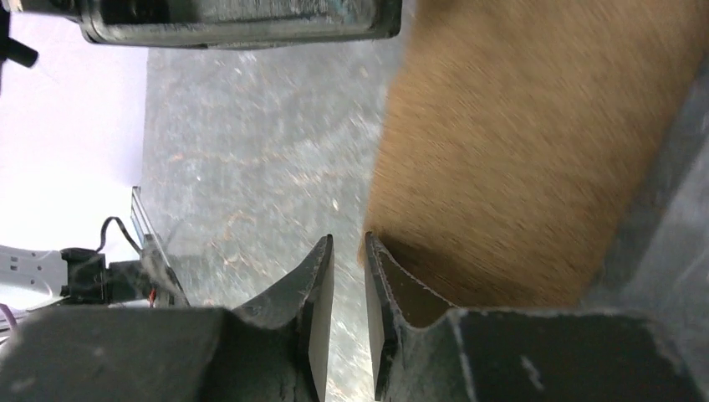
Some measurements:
(1) How much more distant from the viewpoint is the point at <135, 146> than the point at <434, 270>?
Options: 0.908 m | 0.609 m
Solution: 0.609 m
(2) Tell me how far into the scene the point at <509, 235> sits, measured from the camera.
Options: 0.122 m | 0.212 m | 0.070 m | 0.040 m
Solution: 0.122 m
(3) Work out how far the point at <578, 209> is from the point at <434, 270>.
Options: 0.015 m | 0.106 m | 0.028 m | 0.055 m
Solution: 0.055 m
(4) distance camera the point at <92, 128>
Options: 0.695 m | 1.479 m | 0.327 m
Solution: 0.695 m
(5) At what distance from the camera does the point at <532, 182> appear?
Options: 0.648 m | 0.207 m | 0.117 m | 0.367 m
Solution: 0.117 m
(6) Distance of the point at <578, 209> from the lens?
Options: 0.763 m | 0.399 m | 0.109 m | 0.208 m
Solution: 0.109 m
